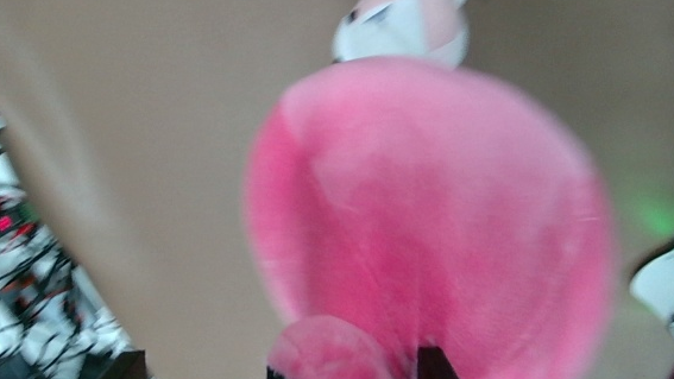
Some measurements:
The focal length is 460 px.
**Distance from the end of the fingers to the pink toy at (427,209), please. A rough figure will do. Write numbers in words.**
seven centimetres

